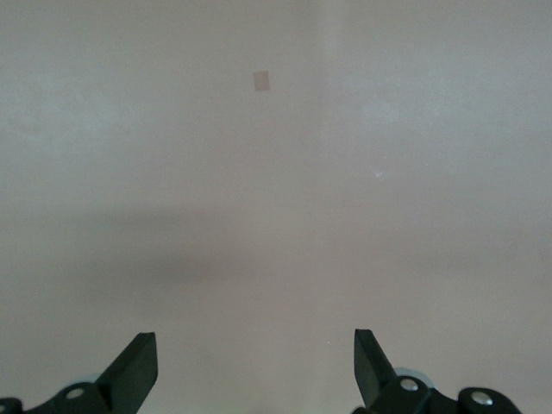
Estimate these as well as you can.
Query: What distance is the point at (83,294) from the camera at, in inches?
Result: I'd estimate 23.6in.
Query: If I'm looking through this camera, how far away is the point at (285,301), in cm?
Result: Roughly 60.3cm.
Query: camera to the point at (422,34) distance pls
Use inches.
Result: I'd say 20.4in.
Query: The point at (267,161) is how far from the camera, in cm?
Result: It's 55.6cm away.
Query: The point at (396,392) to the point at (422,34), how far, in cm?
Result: That's roughly 56.5cm.
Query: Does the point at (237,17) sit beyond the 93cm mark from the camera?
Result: nope
